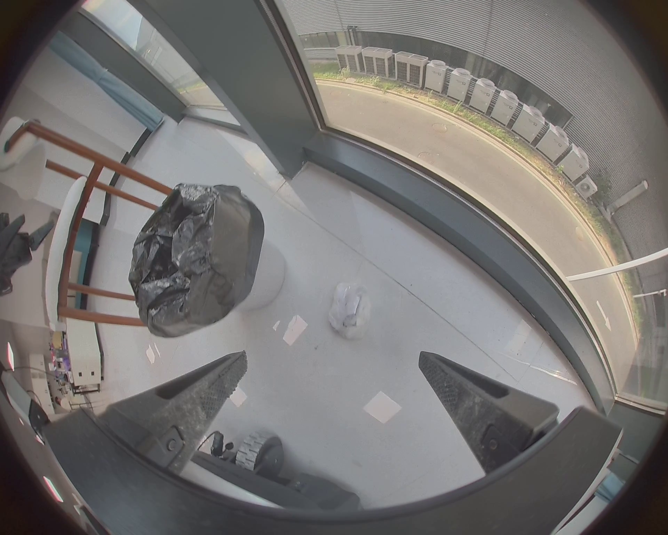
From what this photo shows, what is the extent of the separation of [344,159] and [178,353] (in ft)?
2.616

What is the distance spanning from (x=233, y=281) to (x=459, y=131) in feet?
1.293

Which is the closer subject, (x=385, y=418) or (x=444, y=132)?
(x=444, y=132)

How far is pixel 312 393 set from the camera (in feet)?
1.171

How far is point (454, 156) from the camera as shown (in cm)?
24.8

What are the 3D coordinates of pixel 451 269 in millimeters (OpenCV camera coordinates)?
(245, 4, 335)

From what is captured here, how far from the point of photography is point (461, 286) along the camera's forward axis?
0.323 m

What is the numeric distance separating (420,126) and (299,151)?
0.980 ft

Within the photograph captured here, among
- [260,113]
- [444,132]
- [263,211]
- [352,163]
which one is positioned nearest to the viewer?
[444,132]

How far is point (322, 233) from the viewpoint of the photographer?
0.416m

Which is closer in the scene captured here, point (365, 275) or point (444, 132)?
point (444, 132)

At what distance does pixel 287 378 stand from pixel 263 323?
143 mm

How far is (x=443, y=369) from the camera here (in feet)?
0.219

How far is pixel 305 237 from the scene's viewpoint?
1.392ft

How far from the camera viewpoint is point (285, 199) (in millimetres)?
460

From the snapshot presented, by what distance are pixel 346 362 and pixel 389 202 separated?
14.20 inches

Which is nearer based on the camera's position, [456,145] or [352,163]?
[456,145]

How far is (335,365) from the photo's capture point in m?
0.358

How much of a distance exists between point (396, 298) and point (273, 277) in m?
0.263

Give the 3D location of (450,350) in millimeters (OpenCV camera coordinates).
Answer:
(238, 168, 307)

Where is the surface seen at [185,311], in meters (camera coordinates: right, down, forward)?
(-0.184, 0.055, 0.182)

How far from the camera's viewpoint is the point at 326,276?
1.301 ft

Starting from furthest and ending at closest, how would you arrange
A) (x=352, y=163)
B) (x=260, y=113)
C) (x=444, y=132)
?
(x=352, y=163), (x=260, y=113), (x=444, y=132)
